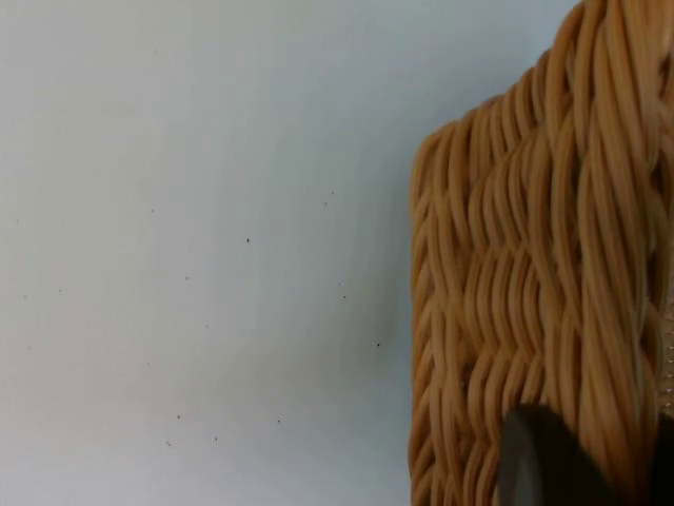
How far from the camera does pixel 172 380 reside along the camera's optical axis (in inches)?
8.61

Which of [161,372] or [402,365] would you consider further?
[402,365]

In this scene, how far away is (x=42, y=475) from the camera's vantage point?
190 mm

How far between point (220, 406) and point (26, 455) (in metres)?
0.066

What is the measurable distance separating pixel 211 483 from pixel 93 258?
3.65 inches

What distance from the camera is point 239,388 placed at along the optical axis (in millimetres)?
239

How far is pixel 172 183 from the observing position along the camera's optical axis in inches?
8.43

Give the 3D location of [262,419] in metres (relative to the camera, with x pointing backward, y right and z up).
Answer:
(-0.248, -0.030, -0.059)

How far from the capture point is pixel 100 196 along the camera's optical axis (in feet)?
0.645

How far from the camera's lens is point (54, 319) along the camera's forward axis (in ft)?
0.620

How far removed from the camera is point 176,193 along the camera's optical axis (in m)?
0.215

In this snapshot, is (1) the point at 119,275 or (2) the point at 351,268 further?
(2) the point at 351,268

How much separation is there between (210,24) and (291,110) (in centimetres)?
4.4

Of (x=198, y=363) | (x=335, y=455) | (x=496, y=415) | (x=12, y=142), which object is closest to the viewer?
(x=496, y=415)

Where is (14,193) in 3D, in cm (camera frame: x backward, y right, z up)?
(-17.9, -9.0, 2.0)

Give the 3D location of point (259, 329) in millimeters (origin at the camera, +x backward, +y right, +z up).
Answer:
(-244, -31, -24)

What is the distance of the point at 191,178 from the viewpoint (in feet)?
0.718

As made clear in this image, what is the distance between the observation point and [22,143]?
180mm

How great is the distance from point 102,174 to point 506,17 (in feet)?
0.802

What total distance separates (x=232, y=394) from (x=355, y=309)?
0.227ft

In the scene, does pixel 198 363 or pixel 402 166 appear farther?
pixel 402 166

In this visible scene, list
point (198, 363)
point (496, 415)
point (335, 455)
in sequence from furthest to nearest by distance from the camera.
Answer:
1. point (335, 455)
2. point (198, 363)
3. point (496, 415)

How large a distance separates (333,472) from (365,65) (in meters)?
0.175
